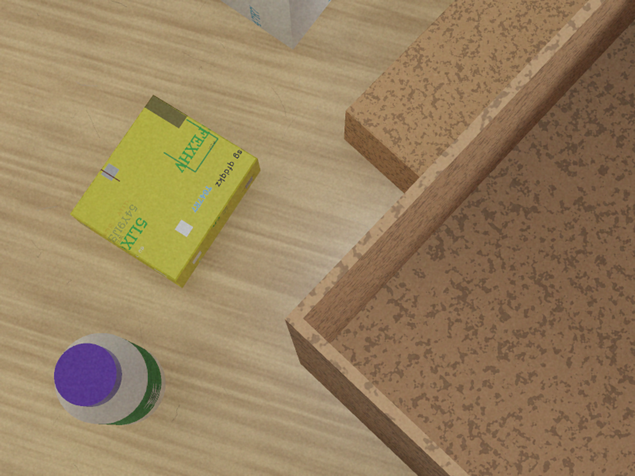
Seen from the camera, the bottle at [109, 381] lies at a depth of 46.2 centimetres.
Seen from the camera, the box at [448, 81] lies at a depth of 53.6 centimetres.
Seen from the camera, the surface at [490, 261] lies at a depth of 56.7 centimetres.
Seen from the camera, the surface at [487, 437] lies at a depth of 54.7 centimetres.
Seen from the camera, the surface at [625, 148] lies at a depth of 58.0 centimetres.
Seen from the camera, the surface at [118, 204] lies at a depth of 55.0 centimetres.
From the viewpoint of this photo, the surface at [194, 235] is 54.6 centimetres away.
